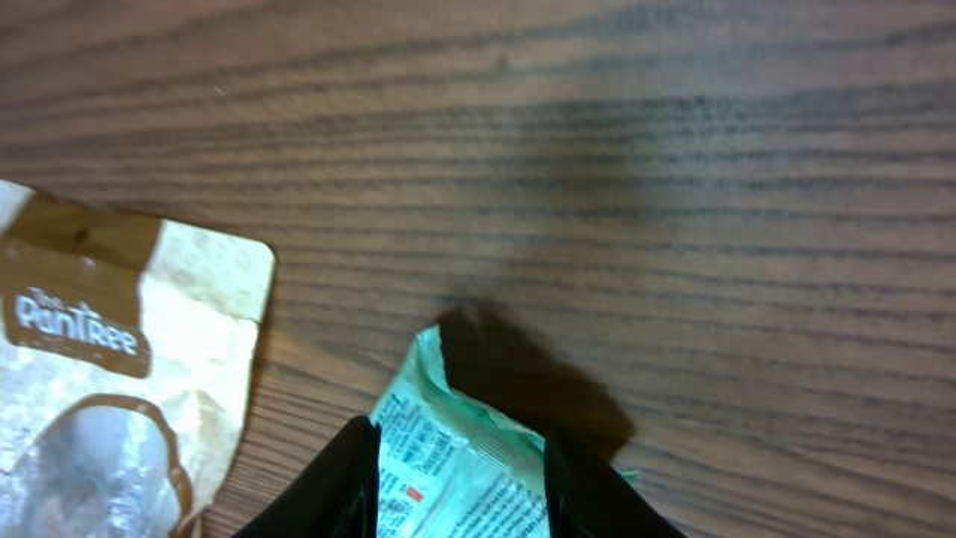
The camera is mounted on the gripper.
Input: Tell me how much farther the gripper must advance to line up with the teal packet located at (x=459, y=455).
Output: approx. 1 in
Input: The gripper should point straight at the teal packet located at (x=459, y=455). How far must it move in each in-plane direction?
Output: left by 0 in and down by 1 in
